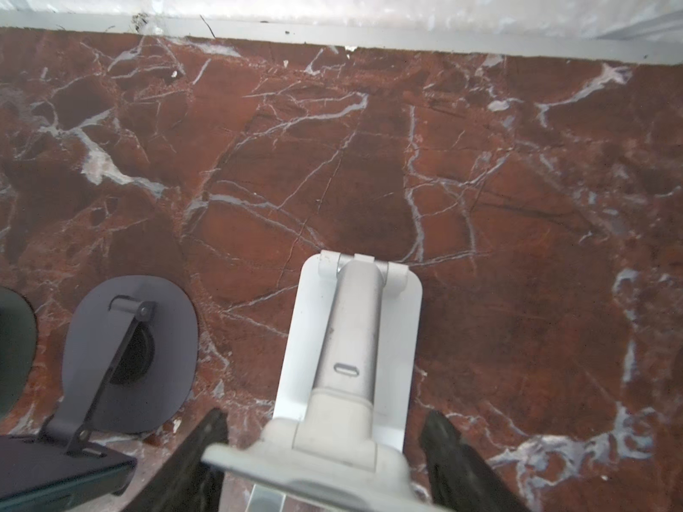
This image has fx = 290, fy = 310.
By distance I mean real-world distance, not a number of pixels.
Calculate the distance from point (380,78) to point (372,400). About 184 mm.
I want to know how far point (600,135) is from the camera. About 184 mm.
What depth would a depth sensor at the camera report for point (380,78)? About 194 mm.
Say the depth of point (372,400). About 96 mm.
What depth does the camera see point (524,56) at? About 208 mm.
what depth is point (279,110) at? About 191 mm.
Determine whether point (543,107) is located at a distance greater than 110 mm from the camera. Yep.
